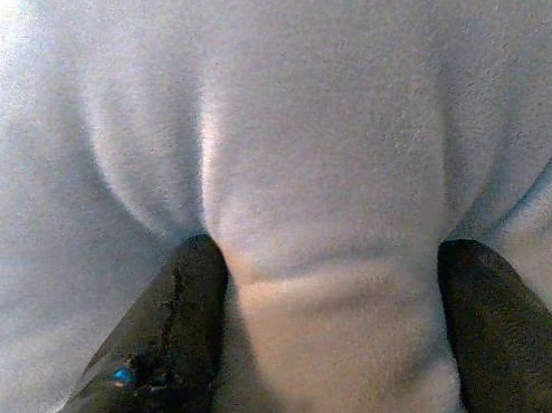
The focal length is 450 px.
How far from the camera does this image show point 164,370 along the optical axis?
2.51 inches

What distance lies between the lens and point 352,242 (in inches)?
2.98

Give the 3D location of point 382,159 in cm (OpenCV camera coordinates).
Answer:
(1.8, -0.8, 7.5)

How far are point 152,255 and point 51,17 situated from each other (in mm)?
48

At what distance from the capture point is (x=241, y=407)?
0.075 m

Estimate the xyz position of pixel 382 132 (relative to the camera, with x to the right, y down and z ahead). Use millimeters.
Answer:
(17, -12, 74)

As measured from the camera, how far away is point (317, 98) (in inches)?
2.84

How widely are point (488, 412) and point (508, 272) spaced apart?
0.025m

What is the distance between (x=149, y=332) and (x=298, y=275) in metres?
0.026

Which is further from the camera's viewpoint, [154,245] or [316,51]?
[154,245]

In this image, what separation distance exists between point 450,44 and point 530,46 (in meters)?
0.016

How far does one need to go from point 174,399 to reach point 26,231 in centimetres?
5.2

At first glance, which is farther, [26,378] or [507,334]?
[26,378]

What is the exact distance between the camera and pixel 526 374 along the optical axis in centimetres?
6.2

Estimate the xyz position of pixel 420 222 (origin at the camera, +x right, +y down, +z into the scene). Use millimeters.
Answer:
(26, 3, 81)

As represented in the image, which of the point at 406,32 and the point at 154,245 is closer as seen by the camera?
the point at 406,32

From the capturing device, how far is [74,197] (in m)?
0.092

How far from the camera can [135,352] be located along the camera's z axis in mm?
64

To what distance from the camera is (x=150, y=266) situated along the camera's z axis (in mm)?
99

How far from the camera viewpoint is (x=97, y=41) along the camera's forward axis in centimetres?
8.2

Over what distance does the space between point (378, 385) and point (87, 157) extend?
0.067 m
